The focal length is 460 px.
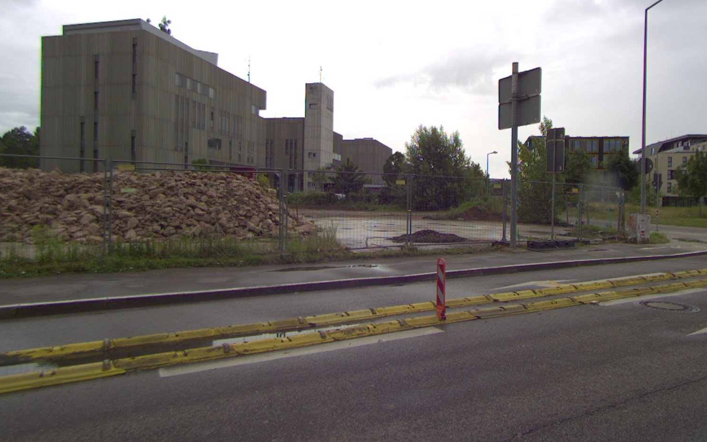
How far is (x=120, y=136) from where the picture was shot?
6777cm

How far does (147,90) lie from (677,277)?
72064 millimetres

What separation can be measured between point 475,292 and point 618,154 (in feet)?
132

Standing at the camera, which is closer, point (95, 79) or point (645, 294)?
point (645, 294)

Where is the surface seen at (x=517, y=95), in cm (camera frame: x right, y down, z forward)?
(469, -346, 1296)

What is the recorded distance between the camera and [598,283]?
824 cm

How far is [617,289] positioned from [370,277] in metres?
4.18

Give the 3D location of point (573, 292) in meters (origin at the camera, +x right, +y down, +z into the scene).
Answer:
(3.52, 1.08, 7.29)

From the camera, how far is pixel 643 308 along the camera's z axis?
630cm

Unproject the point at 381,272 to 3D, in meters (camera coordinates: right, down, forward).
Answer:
(0.55, 0.95, 9.07)

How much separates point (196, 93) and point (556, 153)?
75495 mm

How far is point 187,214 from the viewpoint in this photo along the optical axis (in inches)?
593

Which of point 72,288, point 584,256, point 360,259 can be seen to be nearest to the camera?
point 72,288

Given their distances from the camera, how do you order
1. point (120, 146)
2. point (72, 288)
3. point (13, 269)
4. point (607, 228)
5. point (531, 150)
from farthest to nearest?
point (120, 146)
point (531, 150)
point (607, 228)
point (13, 269)
point (72, 288)

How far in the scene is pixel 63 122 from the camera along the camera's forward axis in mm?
70393

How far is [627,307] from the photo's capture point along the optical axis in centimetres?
641

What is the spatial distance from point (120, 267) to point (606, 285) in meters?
8.79

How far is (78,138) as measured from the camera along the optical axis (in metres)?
69.9

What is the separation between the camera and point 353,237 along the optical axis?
1514 cm

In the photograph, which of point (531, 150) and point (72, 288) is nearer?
point (72, 288)

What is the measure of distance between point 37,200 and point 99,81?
61.9 meters

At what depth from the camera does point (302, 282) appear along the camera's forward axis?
8099mm

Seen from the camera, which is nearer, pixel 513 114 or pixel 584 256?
pixel 584 256
